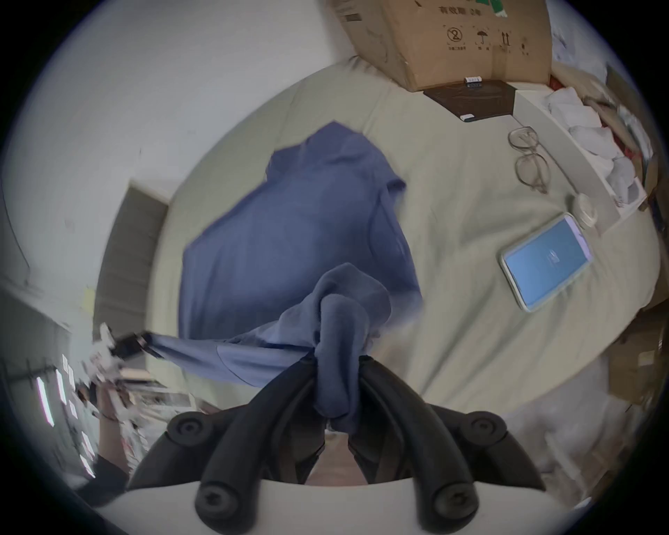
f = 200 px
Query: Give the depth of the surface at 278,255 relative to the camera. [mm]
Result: about 335 mm
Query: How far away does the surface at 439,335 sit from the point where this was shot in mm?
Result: about 200 mm
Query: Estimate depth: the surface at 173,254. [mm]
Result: about 661 mm
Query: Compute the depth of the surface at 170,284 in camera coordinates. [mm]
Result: about 604 mm
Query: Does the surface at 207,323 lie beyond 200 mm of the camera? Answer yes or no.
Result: yes
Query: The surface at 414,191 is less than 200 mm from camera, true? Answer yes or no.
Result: no
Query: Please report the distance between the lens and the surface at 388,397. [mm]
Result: about 62 mm
